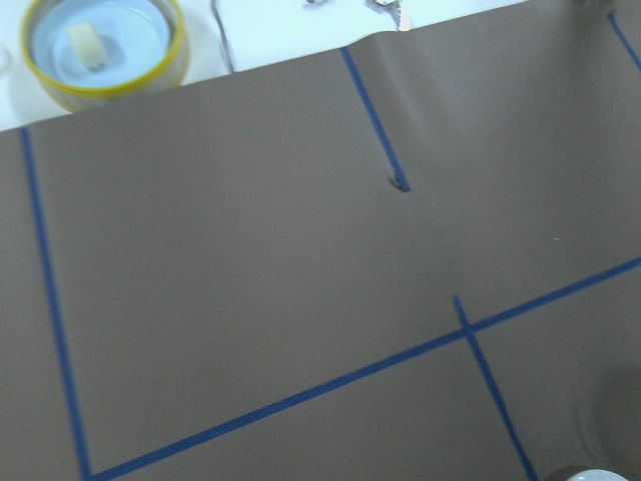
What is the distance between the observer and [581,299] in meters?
0.527

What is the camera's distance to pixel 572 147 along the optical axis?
585 millimetres

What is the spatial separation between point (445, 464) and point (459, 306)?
0.532ft

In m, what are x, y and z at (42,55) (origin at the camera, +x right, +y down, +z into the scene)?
(-0.339, -0.228, 0.564)

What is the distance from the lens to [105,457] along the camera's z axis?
0.450m

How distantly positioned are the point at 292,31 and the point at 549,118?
1.155 feet

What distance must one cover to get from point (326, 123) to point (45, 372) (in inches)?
16.16

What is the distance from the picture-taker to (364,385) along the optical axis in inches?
19.06

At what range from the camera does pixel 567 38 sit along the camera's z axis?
637 millimetres

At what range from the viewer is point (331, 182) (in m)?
0.549

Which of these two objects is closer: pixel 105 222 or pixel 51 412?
pixel 51 412

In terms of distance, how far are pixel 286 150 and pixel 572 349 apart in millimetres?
392

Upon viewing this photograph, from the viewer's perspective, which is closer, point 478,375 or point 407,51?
point 478,375

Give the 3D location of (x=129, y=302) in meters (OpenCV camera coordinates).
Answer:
(-0.202, 0.062, 0.493)

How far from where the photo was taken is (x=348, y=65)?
601 millimetres

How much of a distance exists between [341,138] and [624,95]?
1.272 feet

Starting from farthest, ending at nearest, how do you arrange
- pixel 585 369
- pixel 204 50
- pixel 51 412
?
1. pixel 204 50
2. pixel 585 369
3. pixel 51 412

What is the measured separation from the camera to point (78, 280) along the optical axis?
19.54 inches

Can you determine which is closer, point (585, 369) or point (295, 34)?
point (585, 369)

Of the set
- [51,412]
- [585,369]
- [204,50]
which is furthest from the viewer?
[204,50]

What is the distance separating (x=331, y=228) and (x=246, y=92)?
20.4 cm

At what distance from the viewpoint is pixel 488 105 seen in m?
0.596

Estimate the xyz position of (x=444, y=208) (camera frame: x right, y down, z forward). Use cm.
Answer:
(14.5, -4.0, 54.8)
